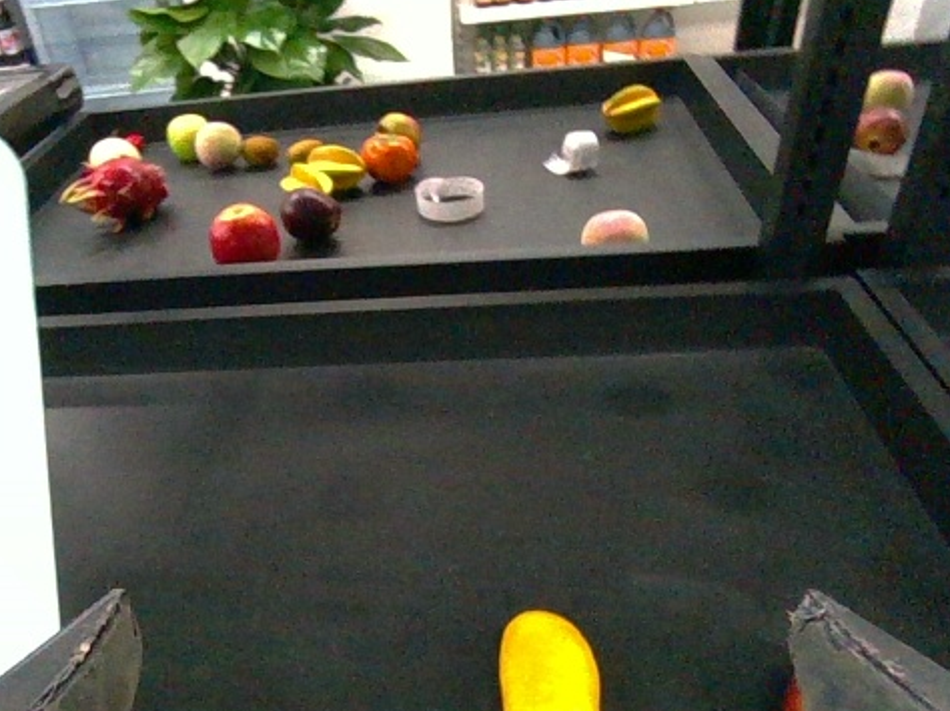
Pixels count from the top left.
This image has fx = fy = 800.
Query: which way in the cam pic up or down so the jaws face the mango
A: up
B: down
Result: B
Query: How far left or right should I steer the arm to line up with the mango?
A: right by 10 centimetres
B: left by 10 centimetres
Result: A
